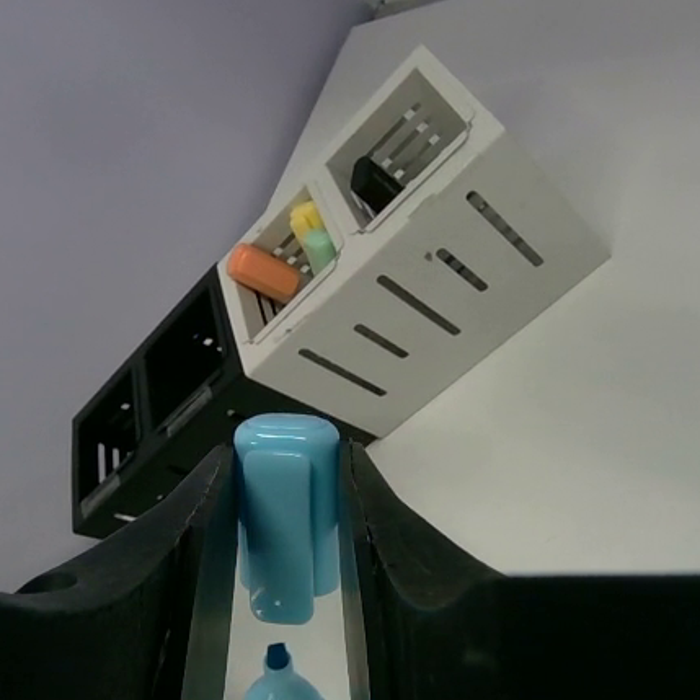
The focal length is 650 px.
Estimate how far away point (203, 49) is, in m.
0.635
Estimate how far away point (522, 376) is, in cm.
39.4
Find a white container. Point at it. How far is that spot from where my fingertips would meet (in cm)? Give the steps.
Where the fingertips would meet: at (290, 460), depth ≈ 14.9 cm
White container: at (478, 245), depth ≈ 34.7 cm
Ahead = object depth − fingertip depth = 34.7 − 14.9 = 19.8 cm
Right of the fingertips ≈ 9.4 cm
Down from the fingertips ≈ -9.0 cm
Total distance = √(ahead² + right² + down²) = √(19.8² + 9.4² + (-9.0)²) = 23.7 cm
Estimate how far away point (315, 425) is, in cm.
13.9
